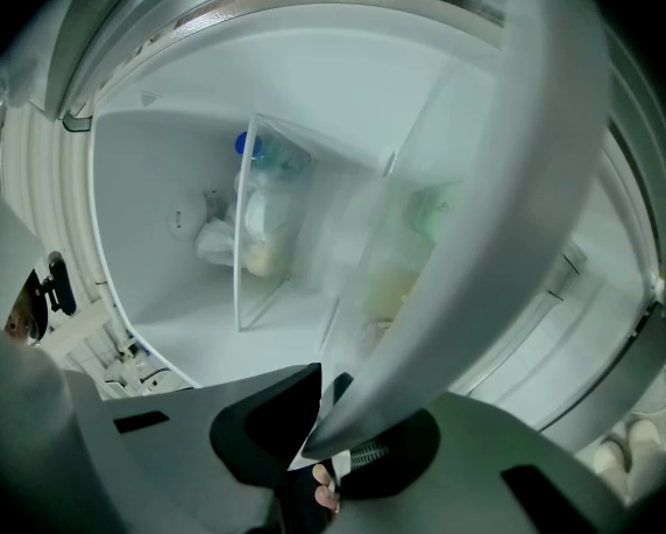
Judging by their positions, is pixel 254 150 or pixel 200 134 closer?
pixel 254 150

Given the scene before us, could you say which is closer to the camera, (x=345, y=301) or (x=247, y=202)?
(x=247, y=202)

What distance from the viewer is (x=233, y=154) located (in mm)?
395

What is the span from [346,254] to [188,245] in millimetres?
434

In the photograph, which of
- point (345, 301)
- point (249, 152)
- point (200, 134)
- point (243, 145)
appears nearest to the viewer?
point (249, 152)

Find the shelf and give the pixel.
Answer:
[452,148]

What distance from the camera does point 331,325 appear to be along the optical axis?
46.0 cm

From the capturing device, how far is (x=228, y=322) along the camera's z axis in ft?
1.22

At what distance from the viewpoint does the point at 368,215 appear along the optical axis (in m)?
0.47

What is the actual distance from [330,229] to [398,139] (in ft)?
1.14

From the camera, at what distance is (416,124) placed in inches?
5.24

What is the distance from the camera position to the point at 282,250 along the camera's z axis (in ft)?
1.53

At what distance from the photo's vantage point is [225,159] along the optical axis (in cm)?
37.9

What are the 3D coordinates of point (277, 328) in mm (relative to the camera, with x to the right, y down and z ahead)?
(-135, 149, 405)

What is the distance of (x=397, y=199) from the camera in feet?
1.36

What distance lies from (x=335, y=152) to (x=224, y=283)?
0.47 metres

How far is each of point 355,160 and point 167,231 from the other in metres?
0.45

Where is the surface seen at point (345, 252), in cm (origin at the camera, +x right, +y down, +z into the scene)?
(3.7, -4.4, 52.5)
